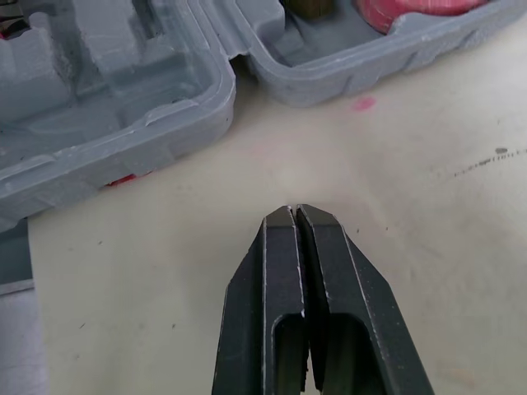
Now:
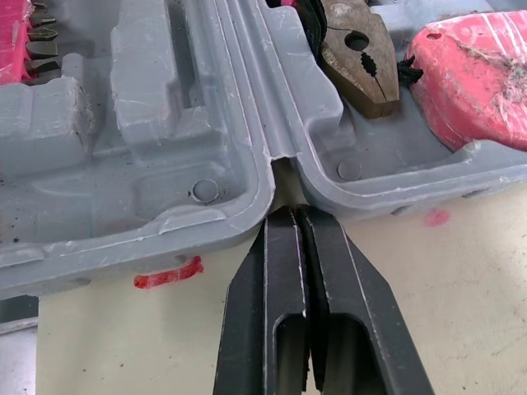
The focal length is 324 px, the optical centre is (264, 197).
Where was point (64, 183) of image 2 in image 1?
[56, 124]
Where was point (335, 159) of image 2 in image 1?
[288, 60]
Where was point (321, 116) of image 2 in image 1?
[266, 19]
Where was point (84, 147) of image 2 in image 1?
[67, 86]
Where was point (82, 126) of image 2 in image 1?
[61, 69]
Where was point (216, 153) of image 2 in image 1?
[184, 74]
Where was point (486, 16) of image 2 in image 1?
out of view
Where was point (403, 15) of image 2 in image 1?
out of view
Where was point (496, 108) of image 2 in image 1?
out of view
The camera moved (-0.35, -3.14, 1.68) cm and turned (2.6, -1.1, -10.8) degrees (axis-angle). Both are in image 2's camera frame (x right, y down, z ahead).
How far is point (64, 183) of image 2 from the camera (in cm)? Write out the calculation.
Match in image 1: (56, 124)
Lens distortion: small
Corrected for the turn = (56, 124) rotated by (-2.6, 1.1, 10.8) degrees = (82, 104)
Shift in y = 104 − 183 = -79 px
Pixels from centre = 104 − 197 = -93 px
Depth = (focal length × move down − pixels from centre × move ahead) ÷ shift = (324 × (-3.14) − (-93) × 1.68) ÷ (-79) = (-1017.36 − (-156.24)) ÷ (-79) = -861.12 ÷ (-79) = 10.9 cm
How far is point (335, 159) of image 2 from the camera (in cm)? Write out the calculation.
Match in image 1: (288, 60)
Lens distortion: small
Corrected for the turn = (288, 60) rotated by (-2.6, 1.1, 10.8) degrees = (317, 84)
Shift in y = 84 − 159 = -75 px
Pixels from centre = 84 − 197 = -113 px
Depth = (focal length × move down − pixels from centre × move ahead) ÷ shift = (324 × (-3.14) − (-113) × 1.68) ÷ (-75) = (-1017.36 − (-189.84)) ÷ (-75) = -827.52 ÷ (-75) = 11.0 cm
